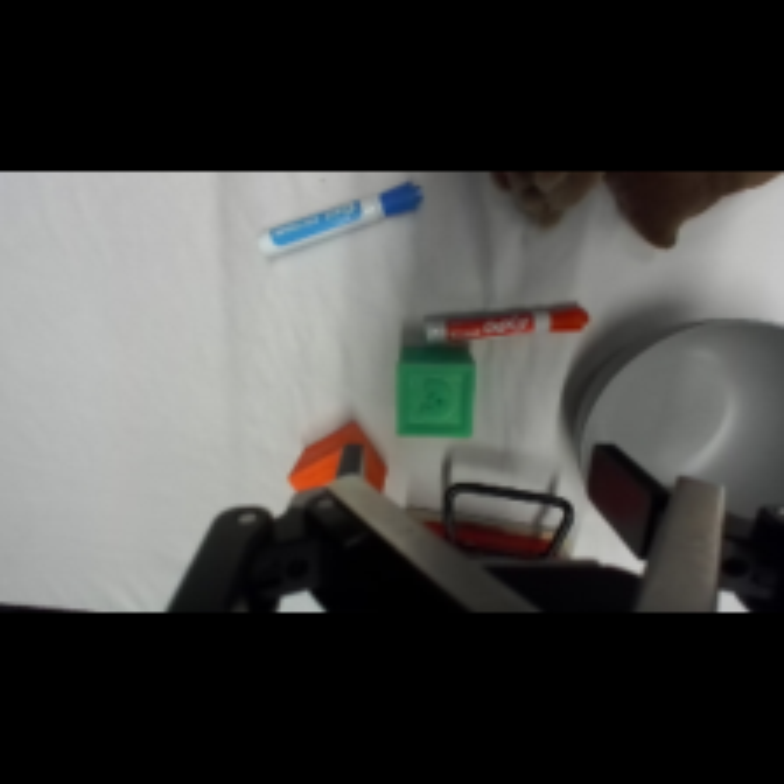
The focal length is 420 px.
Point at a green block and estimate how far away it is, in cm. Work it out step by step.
Location: (435, 386)
Edge pixels: (400, 392), (474, 392)
Apparent size = 474 - 400 = 74 px
Physical size ≈ 5.4 cm
Depth = focal length · physical size / apparent size = 420 · 5.4 / 74 = 30.6 cm
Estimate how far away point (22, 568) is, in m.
0.450
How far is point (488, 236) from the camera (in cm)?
31.6
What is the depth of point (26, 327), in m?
0.362
